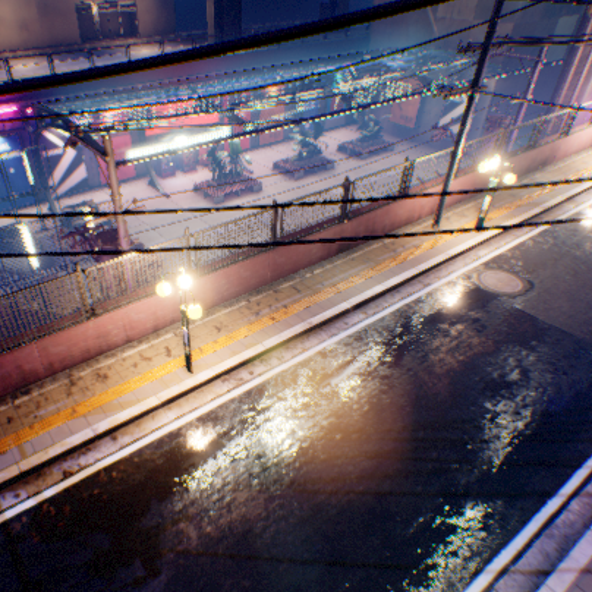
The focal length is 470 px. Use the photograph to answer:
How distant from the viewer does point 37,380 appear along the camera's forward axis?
355 inches

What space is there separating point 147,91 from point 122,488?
25.5 metres

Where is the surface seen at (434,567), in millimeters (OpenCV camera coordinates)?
(2026, 4112, 7195)

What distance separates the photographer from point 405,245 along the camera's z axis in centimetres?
1504

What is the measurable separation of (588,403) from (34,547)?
35.3 feet

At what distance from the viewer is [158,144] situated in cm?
3346

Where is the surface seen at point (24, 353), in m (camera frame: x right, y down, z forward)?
(-5.38, 1.15, 8.53)

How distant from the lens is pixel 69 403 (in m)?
8.71

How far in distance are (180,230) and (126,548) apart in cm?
2266

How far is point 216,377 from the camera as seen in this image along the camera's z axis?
9.84 metres

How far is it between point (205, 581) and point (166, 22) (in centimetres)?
5617

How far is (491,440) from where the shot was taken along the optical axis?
30.7 ft

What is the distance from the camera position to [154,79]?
31184mm

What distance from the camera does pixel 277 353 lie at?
424 inches

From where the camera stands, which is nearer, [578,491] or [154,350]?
[578,491]

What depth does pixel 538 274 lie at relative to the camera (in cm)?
1454

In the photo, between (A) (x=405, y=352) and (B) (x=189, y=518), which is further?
(A) (x=405, y=352)

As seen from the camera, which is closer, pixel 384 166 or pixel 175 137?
pixel 175 137

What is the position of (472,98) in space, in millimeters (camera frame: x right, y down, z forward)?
(4600, -5249, 13809)

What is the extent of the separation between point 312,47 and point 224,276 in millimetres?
33968

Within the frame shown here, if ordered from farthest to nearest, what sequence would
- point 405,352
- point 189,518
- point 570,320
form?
point 570,320 → point 405,352 → point 189,518

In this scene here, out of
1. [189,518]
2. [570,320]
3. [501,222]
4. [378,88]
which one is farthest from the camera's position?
[378,88]

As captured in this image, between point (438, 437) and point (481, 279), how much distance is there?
20.6 feet
